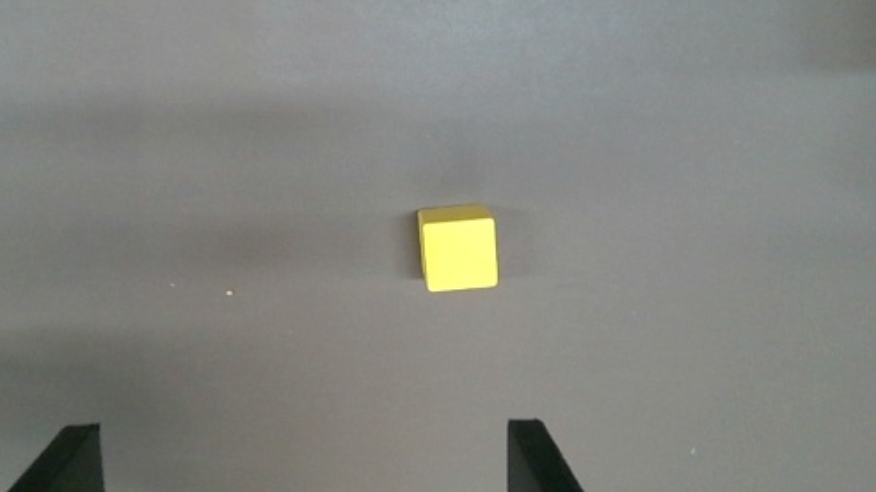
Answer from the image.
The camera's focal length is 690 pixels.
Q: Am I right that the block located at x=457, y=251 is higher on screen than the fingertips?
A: Yes.
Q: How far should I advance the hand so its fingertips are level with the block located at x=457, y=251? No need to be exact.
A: It's 31 cm.
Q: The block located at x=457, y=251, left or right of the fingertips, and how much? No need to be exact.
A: That's 9 cm to the right.
